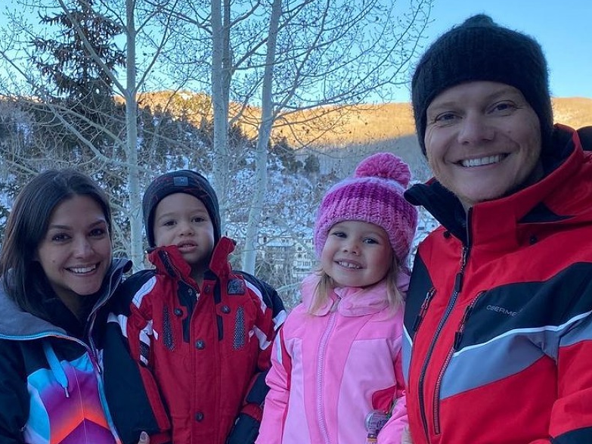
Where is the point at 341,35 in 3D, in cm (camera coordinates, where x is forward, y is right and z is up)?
(542, 44, 183)

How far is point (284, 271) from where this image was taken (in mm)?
7009

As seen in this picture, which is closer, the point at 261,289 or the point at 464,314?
the point at 464,314

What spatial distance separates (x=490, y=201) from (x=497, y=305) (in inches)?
8.9

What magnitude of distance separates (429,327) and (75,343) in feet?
3.59

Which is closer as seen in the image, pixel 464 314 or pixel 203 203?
pixel 464 314

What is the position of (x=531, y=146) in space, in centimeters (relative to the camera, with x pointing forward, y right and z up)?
(121, 51, 16)

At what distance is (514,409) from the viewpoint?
103 cm

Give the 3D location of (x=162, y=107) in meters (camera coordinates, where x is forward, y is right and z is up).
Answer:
(5.93, -1.45, 1.24)

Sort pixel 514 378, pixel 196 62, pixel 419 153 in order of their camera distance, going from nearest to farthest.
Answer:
pixel 514 378
pixel 419 153
pixel 196 62

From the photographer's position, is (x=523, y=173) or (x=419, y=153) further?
(x=419, y=153)

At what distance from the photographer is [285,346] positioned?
1.78 metres

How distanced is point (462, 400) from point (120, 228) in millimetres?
7132

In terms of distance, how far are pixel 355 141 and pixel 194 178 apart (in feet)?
13.2

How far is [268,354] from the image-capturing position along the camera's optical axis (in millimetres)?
1974

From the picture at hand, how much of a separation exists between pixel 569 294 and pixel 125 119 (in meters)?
5.57

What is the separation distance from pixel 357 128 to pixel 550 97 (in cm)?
474

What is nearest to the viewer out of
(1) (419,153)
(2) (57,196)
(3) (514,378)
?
(3) (514,378)

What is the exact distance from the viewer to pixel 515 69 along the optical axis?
1.21 m

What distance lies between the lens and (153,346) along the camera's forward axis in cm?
185

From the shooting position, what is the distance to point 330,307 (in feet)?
5.73

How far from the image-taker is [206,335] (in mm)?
1864

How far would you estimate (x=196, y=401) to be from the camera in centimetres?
181
